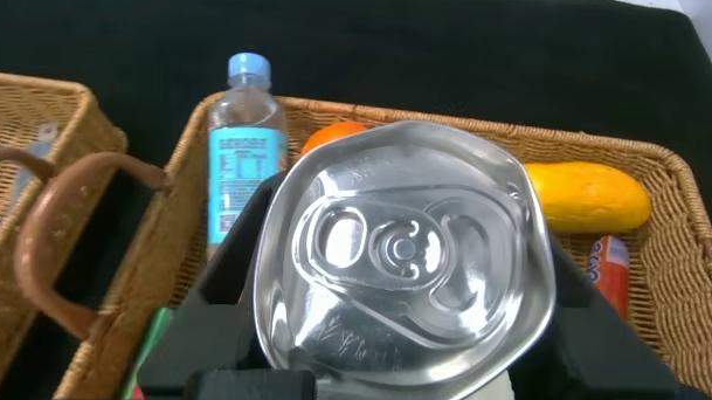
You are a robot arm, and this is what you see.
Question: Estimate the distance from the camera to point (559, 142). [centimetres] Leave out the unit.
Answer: 31.2

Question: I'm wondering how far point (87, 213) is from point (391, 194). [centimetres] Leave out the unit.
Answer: 35.6

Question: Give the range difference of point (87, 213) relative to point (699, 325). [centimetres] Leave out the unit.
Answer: 8.1

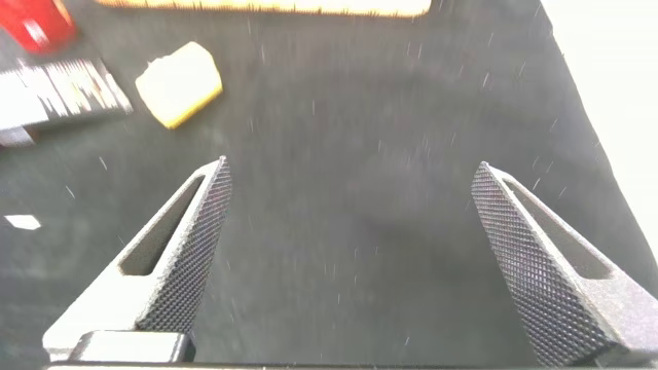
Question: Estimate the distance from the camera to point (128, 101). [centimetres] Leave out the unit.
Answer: 31.5

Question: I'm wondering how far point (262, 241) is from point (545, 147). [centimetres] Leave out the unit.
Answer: 26.0

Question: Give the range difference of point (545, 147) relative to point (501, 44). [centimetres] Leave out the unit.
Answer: -6.2

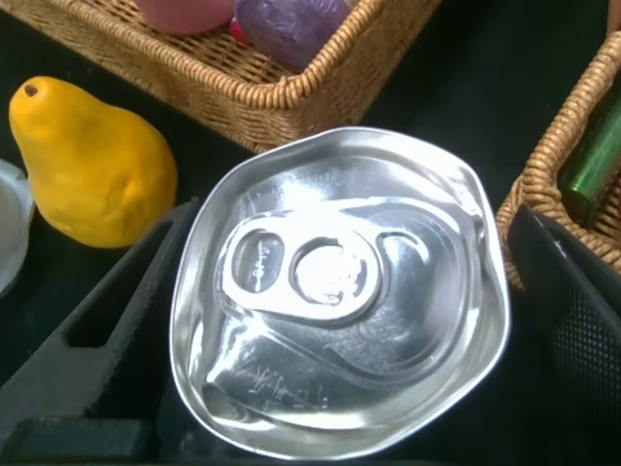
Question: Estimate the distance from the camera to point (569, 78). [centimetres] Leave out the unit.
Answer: 22.2

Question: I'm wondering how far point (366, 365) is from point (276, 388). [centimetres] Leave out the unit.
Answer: 2.0

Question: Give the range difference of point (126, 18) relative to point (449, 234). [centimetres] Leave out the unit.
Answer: 19.9

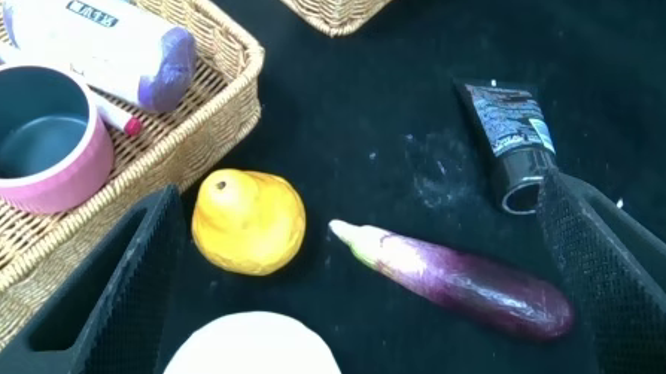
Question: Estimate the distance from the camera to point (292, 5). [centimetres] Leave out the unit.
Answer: 43.3

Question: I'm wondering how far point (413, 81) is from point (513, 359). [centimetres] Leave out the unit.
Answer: 23.7

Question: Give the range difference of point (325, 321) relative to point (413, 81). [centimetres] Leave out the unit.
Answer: -10.1

